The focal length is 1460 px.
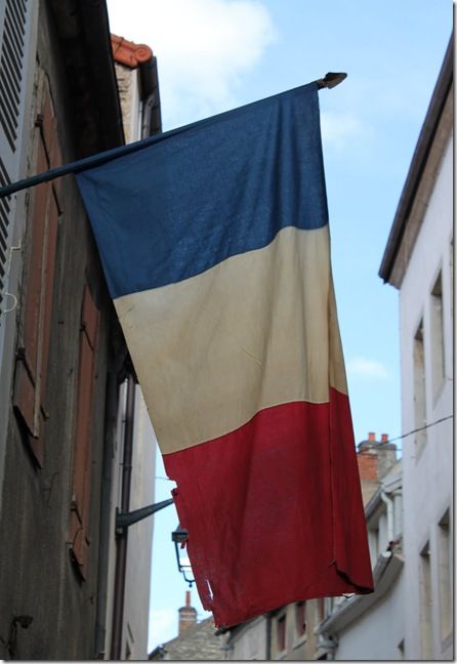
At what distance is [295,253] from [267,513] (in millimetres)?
1316

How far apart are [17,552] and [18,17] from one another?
3.12 metres

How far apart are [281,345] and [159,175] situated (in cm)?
106

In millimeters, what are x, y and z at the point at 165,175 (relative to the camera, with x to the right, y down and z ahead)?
(-315, -781, 7281)

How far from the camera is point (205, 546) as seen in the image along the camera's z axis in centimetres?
687

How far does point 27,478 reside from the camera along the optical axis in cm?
872

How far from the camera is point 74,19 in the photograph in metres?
10.2

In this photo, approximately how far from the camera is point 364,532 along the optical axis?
6961 millimetres

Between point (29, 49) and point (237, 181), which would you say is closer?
point (237, 181)

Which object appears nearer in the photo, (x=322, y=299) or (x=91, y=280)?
(x=322, y=299)

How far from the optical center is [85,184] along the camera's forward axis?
7207 millimetres

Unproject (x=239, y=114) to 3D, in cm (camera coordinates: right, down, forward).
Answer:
(5, -111, 741)

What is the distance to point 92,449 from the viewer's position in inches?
514

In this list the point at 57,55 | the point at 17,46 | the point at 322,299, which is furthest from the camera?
the point at 57,55

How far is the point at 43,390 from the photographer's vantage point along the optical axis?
30.6 feet

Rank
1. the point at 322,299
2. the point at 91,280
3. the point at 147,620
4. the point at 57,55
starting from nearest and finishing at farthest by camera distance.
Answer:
the point at 322,299
the point at 57,55
the point at 91,280
the point at 147,620

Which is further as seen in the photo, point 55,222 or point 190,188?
point 55,222

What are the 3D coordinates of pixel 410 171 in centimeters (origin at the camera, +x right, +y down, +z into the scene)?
(287, -253, 2295)

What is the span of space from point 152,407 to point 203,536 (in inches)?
26.2

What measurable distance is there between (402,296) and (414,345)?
179 centimetres

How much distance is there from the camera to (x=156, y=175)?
727 centimetres

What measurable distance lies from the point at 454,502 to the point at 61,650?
32.4ft

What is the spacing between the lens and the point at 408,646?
2464 cm
